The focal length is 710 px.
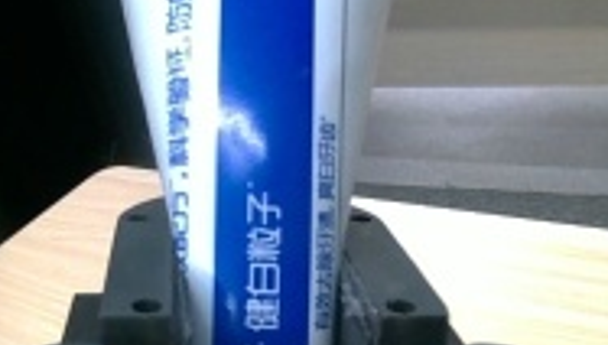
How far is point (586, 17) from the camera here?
1.371 metres

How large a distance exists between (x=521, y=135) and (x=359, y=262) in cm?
156.3

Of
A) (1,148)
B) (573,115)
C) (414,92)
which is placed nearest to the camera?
(1,148)

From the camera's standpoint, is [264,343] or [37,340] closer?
[264,343]

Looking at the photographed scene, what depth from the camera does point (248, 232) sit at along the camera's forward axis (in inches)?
3.38

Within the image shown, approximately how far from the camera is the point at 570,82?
1.448m

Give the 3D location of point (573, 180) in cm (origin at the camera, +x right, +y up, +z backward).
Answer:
(54.8, -2.1, -158.2)

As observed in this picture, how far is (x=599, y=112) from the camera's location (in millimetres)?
1482

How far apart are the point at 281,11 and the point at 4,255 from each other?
54.3 centimetres

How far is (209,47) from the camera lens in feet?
0.276

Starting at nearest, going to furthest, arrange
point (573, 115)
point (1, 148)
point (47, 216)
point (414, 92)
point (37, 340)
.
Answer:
point (37, 340) < point (47, 216) < point (1, 148) < point (573, 115) < point (414, 92)

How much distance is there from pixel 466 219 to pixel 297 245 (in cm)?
40.4

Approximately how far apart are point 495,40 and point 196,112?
4.762 feet

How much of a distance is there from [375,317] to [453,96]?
157.4cm

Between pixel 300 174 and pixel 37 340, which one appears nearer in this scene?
pixel 300 174

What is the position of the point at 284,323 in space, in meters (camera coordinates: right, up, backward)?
(-0.003, -0.019, -0.087)

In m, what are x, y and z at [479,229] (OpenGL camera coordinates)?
(0.107, -0.036, -0.466)

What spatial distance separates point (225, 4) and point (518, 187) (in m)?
1.640

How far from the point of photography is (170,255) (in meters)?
0.088

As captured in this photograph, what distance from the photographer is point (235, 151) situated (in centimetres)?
8.5

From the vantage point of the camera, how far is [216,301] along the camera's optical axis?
0.086 m

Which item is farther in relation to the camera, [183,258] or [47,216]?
[47,216]

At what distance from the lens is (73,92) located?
4.973 ft
